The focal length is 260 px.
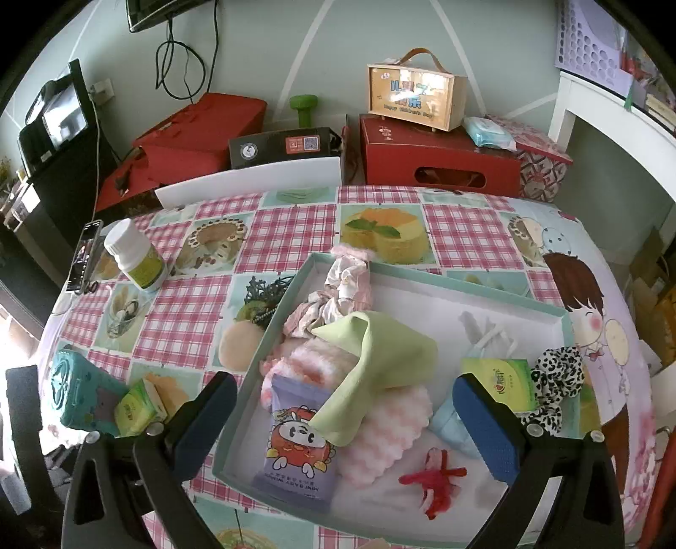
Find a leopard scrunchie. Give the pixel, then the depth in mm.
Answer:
(556, 380), 158 mm

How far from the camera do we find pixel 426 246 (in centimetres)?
29.8

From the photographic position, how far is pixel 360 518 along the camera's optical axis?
0.468 feet

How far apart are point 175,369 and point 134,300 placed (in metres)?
0.16

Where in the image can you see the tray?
[566,334]

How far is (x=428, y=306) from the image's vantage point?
24.7 cm

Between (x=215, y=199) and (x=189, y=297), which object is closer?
(x=189, y=297)

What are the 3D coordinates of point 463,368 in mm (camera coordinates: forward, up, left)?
(174, -52, -90)

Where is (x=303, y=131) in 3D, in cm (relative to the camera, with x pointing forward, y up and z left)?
(36.6, 27.7, 6.5)

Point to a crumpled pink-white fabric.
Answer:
[342,287]

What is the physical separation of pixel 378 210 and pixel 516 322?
0.740 ft

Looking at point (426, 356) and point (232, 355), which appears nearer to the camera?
point (426, 356)

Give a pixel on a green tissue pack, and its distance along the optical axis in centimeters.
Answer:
[499,380], 16.0 centimeters

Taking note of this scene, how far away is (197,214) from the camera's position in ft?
1.23

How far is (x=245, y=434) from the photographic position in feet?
0.61

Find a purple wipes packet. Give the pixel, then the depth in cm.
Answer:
(298,454), 14.9 cm

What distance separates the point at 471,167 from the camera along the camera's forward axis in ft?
1.33

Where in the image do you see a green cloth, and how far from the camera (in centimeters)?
(380,355), 13.9 centimeters

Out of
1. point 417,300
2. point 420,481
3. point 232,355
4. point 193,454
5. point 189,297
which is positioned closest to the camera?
point 193,454

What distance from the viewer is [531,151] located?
39.3 cm

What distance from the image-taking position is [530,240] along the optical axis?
29.8 centimetres

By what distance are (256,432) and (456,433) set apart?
159 mm

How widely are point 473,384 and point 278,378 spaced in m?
0.13
